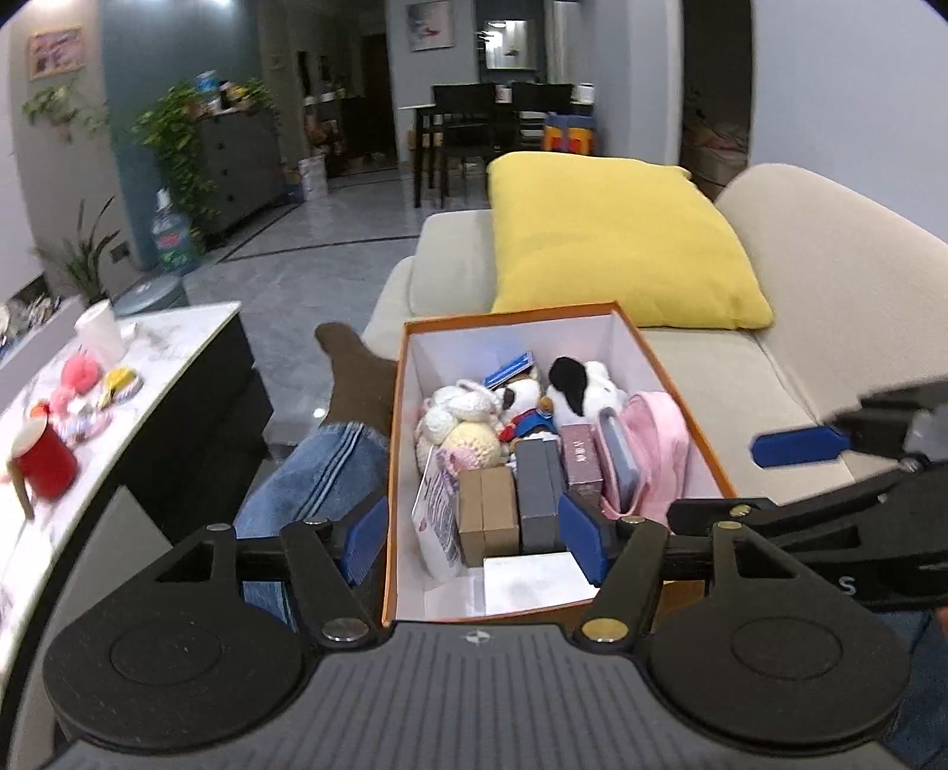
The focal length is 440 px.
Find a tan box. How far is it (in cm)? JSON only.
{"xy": [489, 528], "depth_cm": 30.7}
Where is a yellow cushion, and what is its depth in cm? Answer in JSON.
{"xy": [584, 231], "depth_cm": 63.7}
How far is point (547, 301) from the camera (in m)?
0.639
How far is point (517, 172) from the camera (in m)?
0.710
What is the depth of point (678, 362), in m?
0.561
